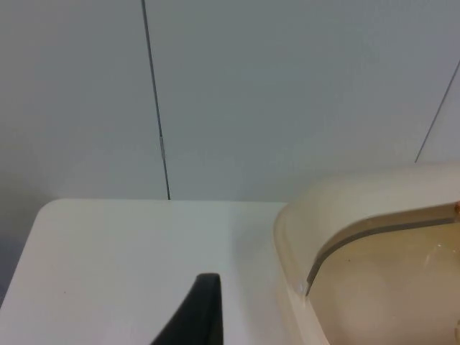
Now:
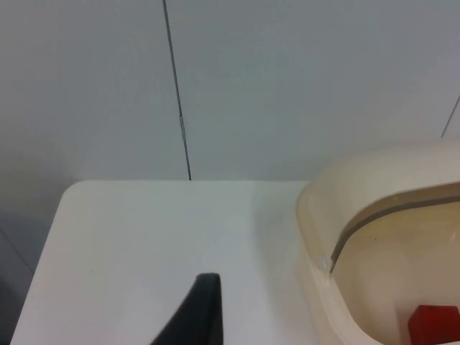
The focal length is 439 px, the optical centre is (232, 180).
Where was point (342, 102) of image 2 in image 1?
[320, 127]
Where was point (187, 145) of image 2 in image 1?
[167, 165]
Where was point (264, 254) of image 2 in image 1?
[242, 276]
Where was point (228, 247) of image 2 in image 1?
[206, 268]
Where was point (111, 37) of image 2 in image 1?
[93, 56]
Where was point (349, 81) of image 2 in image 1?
[327, 107]
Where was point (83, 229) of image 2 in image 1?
[57, 248]
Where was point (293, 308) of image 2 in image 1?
[269, 331]
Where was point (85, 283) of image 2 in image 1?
[57, 304]
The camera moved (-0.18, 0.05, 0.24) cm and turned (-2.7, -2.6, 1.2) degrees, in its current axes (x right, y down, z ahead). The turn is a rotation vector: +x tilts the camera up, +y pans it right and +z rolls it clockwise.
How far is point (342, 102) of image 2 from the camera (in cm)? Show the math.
Match in image 1: (320, 127)
Lens distortion: small
With the camera's turn undone = (320, 127) rotated by (2.7, 2.6, -1.2) degrees = (340, 103)
Shift in x = 340 − 342 = -2 px, too small to triangulate
Estimated depth ≈ 63.7 cm
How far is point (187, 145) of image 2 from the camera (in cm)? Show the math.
Match in image 1: (167, 165)
Lens distortion: small
With the camera's turn undone = (167, 165) rotated by (2.7, 2.6, -1.2) degrees = (187, 146)
Shift in y = 146 − 145 = 1 px, too small to triangulate
Estimated depth ≈ 70.3 cm
